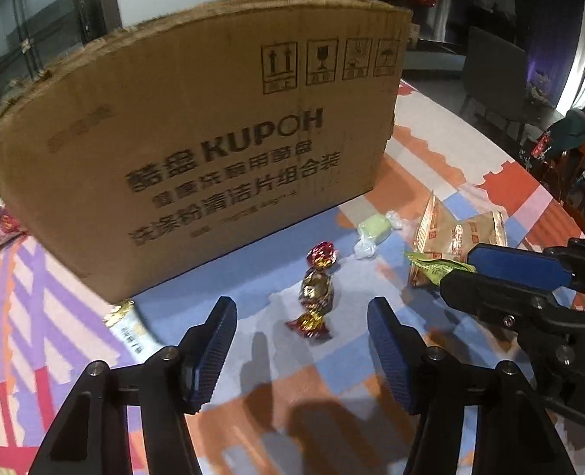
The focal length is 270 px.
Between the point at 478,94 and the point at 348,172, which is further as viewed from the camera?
the point at 478,94

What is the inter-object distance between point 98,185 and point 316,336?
141 mm

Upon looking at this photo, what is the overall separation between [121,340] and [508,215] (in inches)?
13.47

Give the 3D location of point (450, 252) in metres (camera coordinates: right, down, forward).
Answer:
(0.101, 0.010, 0.149)

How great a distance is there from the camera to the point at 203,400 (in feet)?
0.231

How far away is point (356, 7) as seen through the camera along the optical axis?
8.5cm

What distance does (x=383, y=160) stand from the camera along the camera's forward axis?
0.247m

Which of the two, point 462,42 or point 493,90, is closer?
point 493,90

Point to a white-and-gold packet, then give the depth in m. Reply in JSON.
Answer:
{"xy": [124, 322], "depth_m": 0.147}

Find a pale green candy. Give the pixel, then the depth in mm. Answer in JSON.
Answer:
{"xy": [372, 232], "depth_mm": 185}

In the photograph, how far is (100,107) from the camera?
0.072 m

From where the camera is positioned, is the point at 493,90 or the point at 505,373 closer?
the point at 505,373

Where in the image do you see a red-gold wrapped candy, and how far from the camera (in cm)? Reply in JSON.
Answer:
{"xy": [316, 290], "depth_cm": 15.2}

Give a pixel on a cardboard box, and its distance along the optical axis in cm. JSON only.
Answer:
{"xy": [200, 125], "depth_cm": 10.3}

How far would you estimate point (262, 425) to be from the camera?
120mm

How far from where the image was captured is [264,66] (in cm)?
9.5

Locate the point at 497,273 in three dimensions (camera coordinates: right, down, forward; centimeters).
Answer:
(10.3, 1.9, 10.5)

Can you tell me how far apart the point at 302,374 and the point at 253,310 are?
5.1 centimetres

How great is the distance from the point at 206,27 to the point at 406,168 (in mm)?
221

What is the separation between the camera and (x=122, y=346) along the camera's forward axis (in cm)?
14.5

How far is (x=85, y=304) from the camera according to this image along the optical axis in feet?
0.535
